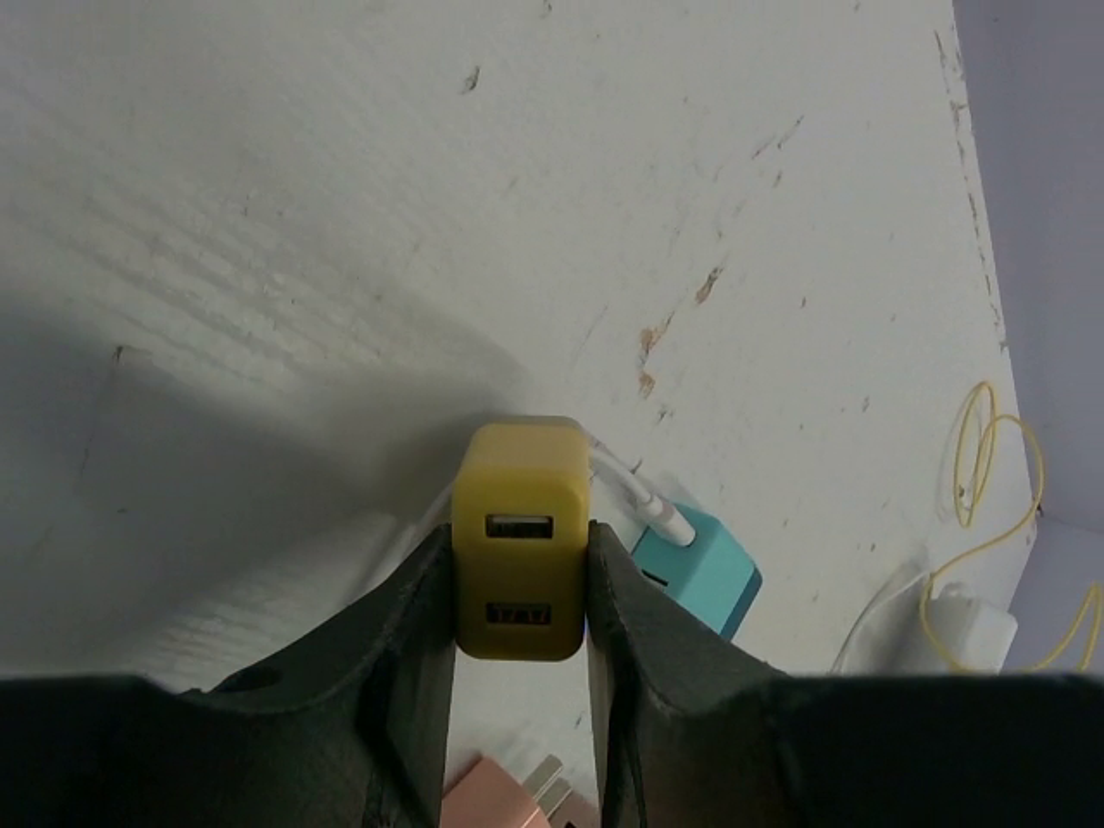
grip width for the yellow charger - 2.5 cm
